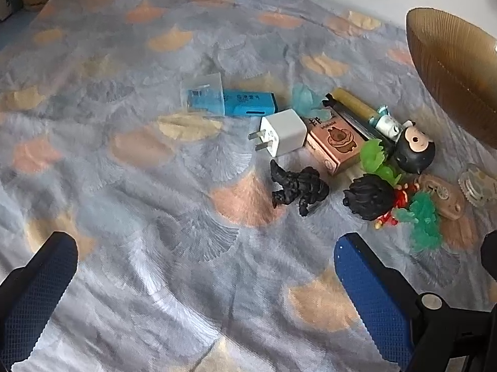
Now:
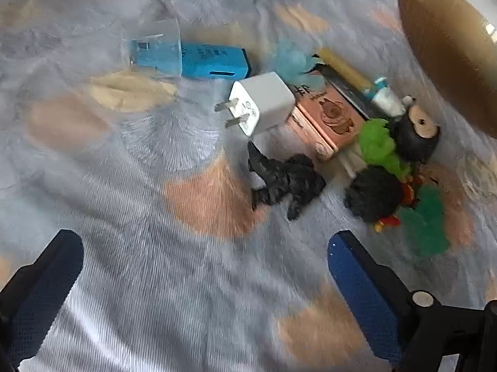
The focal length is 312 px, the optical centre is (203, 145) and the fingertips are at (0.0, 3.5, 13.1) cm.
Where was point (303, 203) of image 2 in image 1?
[310, 202]
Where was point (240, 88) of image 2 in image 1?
[266, 122]
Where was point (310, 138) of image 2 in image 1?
[321, 157]
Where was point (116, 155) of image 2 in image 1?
[177, 170]
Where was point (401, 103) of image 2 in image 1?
[401, 126]
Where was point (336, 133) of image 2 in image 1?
[340, 152]
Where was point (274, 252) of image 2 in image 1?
[289, 238]
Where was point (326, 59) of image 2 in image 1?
[338, 97]
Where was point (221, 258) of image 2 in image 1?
[249, 240]
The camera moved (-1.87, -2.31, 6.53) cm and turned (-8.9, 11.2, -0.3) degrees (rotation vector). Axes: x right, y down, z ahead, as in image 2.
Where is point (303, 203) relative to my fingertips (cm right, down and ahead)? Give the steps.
In image 1: (310, 202)
Lens distortion: small
Corrected for the turn = (310, 202) rotated by (8.9, -11.2, 0.3) degrees = (244, 152)
Disparity in x = 244 - 303 = -59 px
Pixels from centre = 244 - 203 = 41 px
Depth = (focal length * move right - pixels from centre * move ahead) / disparity = (312 * (-1.87) - 41 * 6.53) / (-59) = (-583.44 - 267.73) / (-59) = -851.17 / (-59) = 14.4 cm
Right of the camera ≈ 4.9 cm
Down from the camera ≈ 2.8 cm
From the fingertips = (right, down, depth) - fingertips = (4.9, 2.8, 14.4) - (0.0, 3.5, 13.1) = (4.9, -0.7, 1.3) cm
If I closed now, would that point be between the fingertips? maybe
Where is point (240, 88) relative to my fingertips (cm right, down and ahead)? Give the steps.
In image 1: (266, 122)
Lens distortion: small
Corrected for the turn = (266, 122) rotated by (8.9, -11.2, 0.3) degrees = (205, 73)
Disparity in x = 205 - 240 = -35 px
Pixels from centre = 205 - 203 = 2 px
Depth = (focal length * move right - pixels from centre * move ahead) / disparity = (312 * (-1.87) - 2 * 6.53) / (-35) = (-583.44 - 13.06) / (-35) = -596.5 / (-35) = 17.0 cm
Right of the camera = (x - centre x) * depth / focal length = (240 - 203) * 17.0 / 312 = 2.0 cm
Down from the camera = (y - centre y) * depth / focal length = (88 - 145) * 17.0 / 312 = -3.1 cm
From the fingertips = (right, down, depth) - fingertips = (2.0, -3.1, 17.0) - (0.0, 3.5, 13.1) = (2.0, -6.6, 3.9) cm
If I closed now, would that point be between the fingertips? no
